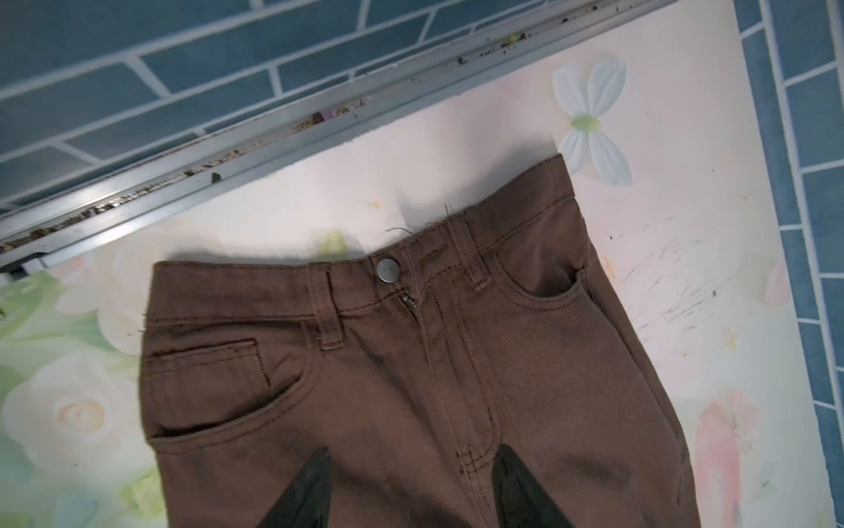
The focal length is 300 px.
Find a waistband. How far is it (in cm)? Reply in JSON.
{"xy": [273, 288], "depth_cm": 19.5}
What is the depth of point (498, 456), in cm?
9.0
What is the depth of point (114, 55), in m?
0.145
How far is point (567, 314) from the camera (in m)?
0.237
